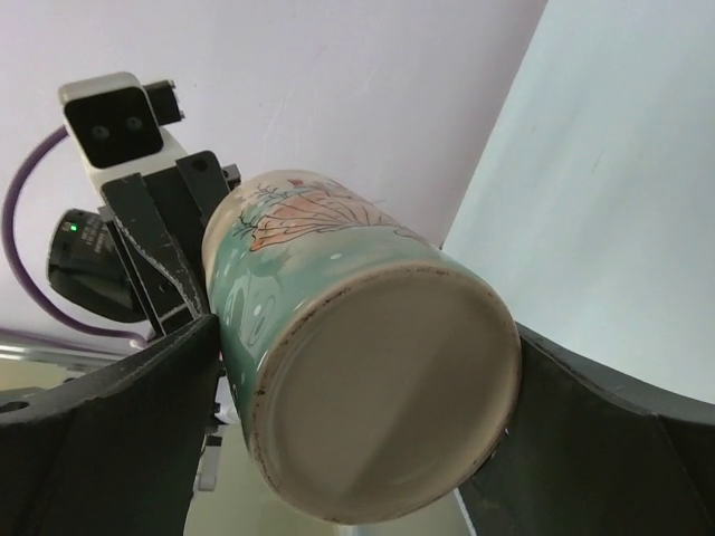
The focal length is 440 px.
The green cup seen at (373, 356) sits 4.7 centimetres from the gripper's fingertips.
